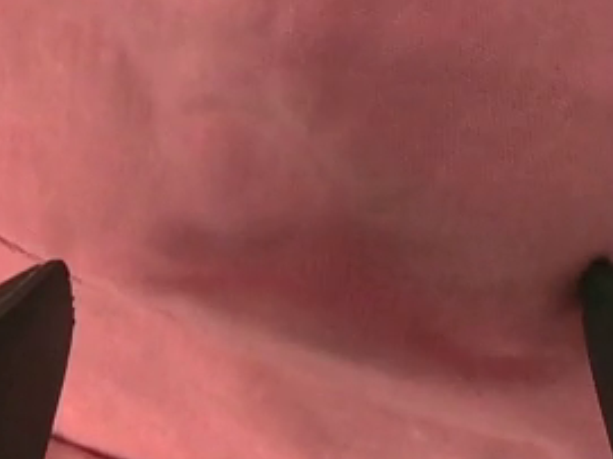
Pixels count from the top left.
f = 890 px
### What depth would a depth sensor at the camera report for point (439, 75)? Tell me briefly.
Somewhere near 5.5 inches.

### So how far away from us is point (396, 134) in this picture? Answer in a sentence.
The camera is 5.8 inches from point (396, 134).

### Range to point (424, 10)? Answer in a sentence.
The depth is 5.3 inches.

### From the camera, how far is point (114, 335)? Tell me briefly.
7.6 inches, roughly.

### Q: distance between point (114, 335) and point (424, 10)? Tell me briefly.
Looks like 4.0 inches.

